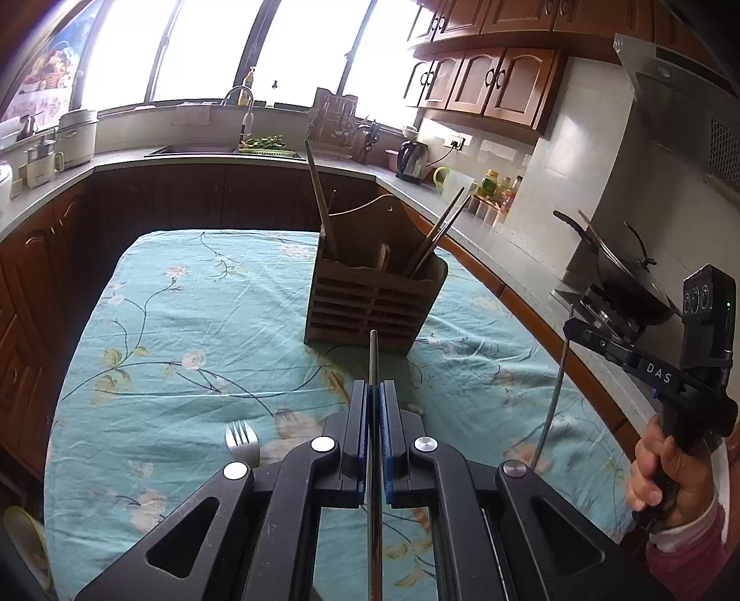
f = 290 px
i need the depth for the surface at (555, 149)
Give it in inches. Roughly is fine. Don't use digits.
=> Thirty inches.
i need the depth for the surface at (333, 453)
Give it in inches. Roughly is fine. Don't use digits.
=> Three inches.
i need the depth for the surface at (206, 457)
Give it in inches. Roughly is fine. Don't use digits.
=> Eight inches.
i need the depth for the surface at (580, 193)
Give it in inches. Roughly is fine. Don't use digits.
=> Twenty-eight inches.
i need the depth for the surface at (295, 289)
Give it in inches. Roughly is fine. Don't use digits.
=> Eighteen inches.
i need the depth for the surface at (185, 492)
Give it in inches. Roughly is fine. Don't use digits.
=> Seven inches.
